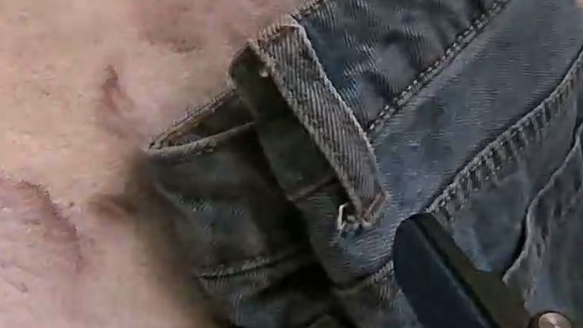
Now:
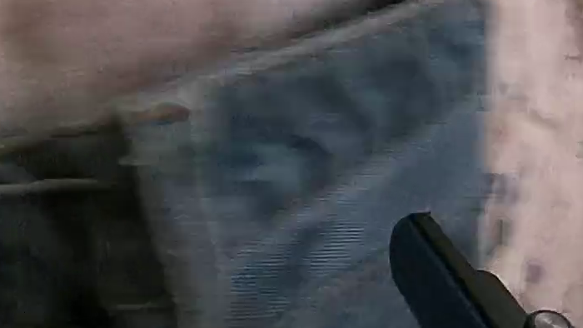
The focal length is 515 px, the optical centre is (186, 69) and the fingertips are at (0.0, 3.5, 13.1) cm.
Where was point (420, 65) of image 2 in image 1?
out of view
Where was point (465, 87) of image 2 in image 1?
out of view
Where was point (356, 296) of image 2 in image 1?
[510, 166]
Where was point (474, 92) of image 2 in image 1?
out of view
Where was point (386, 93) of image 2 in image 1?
out of view
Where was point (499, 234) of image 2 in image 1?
out of view
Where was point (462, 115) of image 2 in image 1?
out of view
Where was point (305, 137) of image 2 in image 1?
[396, 32]
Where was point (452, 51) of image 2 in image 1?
out of view
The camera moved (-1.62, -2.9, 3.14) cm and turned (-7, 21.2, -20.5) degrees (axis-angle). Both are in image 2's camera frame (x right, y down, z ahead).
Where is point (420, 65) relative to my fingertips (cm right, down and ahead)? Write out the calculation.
Same point in image 1: out of view, so can't triangulate
Depth by eye ≈ 12.0 cm
Right of the camera ≈ 5.9 cm
Down from the camera ≈ -0.1 cm
From the fingertips = (right, down, depth) − fingertips = (5.9, -0.1, 12.0) − (0.0, 3.5, 13.1) = (5.9, -3.6, -1.1) cm
Is that point where the fingertips would close? no
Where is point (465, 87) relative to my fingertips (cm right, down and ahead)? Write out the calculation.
Same point in image 1: out of view, so can't triangulate
Depth by eye ≈ 13.6 cm
Right of the camera ≈ 8.3 cm
Down from the camera ≈ 0.5 cm
From the fingertips = (right, down, depth) − fingertips = (8.3, 0.5, 13.6) − (0.0, 3.5, 13.1) = (8.3, -3.0, 0.5) cm
Is that point where the fingertips would close? no
